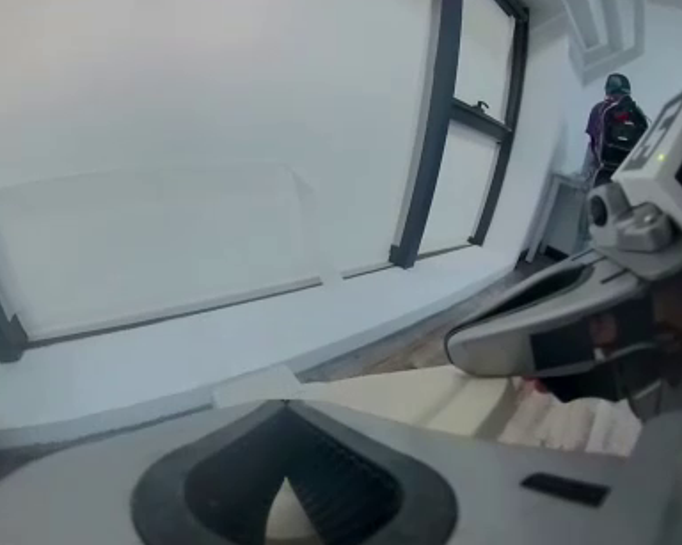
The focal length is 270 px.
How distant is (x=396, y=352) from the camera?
1005mm

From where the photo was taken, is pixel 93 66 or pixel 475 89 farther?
pixel 475 89

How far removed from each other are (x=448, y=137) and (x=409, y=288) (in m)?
0.83

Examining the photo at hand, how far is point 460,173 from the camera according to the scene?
1.57 metres

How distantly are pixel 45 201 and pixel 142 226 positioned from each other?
0.28 meters

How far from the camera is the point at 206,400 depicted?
620 mm

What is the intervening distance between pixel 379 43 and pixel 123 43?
34.24 inches

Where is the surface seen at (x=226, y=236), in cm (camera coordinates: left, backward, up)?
(37.4, -81.8, 11.8)

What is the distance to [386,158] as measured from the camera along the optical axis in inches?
44.49

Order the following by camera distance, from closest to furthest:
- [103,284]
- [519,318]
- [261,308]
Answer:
[519,318] → [103,284] → [261,308]

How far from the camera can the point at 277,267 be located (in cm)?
101.6

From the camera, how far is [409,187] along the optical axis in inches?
51.17

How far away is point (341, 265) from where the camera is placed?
1251 millimetres

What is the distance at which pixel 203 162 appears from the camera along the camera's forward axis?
2.177 ft

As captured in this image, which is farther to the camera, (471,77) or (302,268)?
(471,77)

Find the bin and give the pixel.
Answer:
(421,396)

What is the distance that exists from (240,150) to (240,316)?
1.797 feet

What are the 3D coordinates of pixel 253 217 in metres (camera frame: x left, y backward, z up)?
(0.291, -0.850, 0.187)
